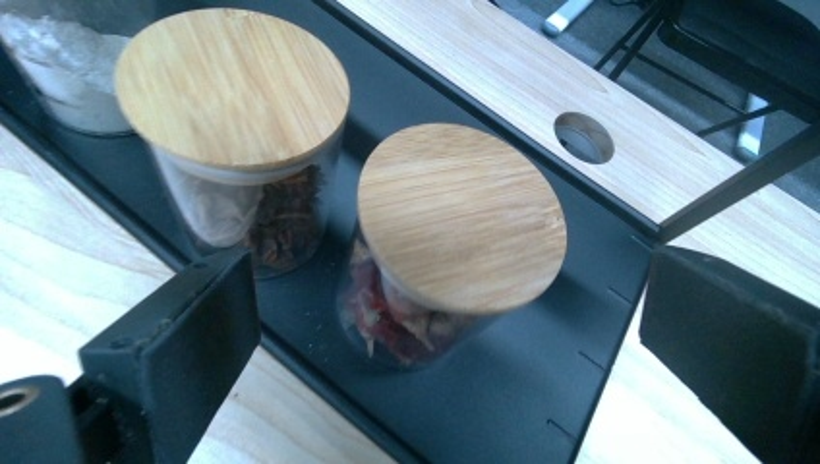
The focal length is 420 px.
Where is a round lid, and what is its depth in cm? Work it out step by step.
Location: (234, 89)
Edges: (117, 88), (349, 88)
Span in the image = 349 - 117 = 232 px
Real span ≈ 6.7 cm
Distance = focal length * real span / span in the image = 420 * 6.7 / 232 = 12.1 cm
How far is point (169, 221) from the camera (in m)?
0.191
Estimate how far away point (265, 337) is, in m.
0.173
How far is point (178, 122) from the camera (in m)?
0.117
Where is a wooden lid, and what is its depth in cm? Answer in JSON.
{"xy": [463, 215], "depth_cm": 12.8}
